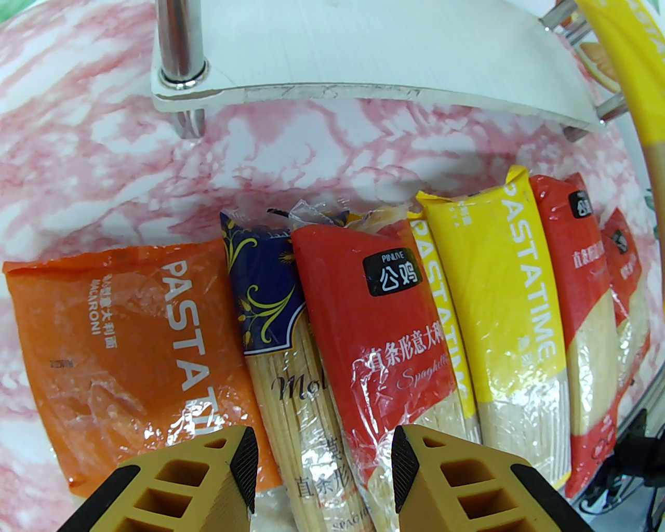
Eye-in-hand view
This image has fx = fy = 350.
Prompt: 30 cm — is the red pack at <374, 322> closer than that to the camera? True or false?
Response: True

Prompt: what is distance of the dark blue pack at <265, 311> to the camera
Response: Around 16.7 cm

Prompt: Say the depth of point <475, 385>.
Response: Around 21.6 cm

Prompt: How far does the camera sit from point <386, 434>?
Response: Around 15.8 cm

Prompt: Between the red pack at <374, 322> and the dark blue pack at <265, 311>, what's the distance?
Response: Around 5.2 cm

